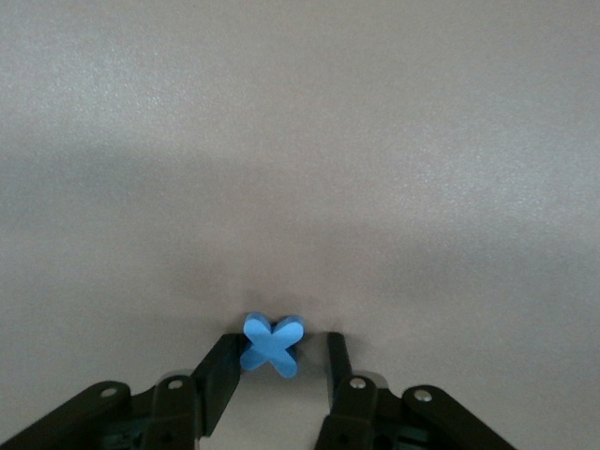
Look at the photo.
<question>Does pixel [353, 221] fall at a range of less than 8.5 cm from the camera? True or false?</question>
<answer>False.</answer>
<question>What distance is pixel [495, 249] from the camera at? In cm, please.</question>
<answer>Close to 14.8 cm.</answer>
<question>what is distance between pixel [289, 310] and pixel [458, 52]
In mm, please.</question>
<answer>About 121 mm.</answer>
